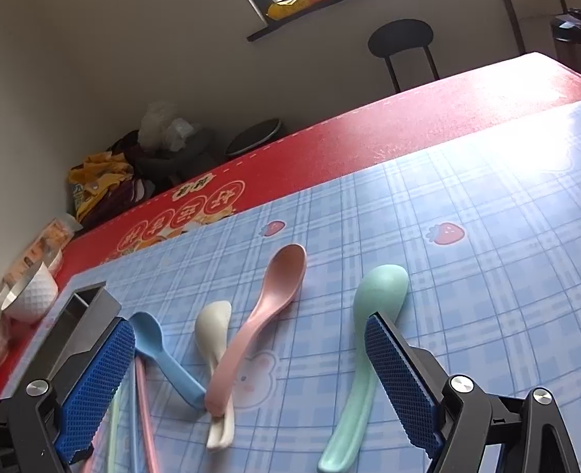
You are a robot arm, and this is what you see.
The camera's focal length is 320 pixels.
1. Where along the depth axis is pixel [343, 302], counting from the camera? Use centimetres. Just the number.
22.1
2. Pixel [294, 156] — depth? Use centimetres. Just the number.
45.7
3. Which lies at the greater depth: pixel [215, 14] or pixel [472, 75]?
pixel [215, 14]
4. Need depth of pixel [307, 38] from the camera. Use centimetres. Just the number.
99.5
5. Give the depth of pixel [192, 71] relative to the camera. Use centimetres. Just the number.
110.6
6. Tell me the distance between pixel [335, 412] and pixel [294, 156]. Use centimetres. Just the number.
36.7
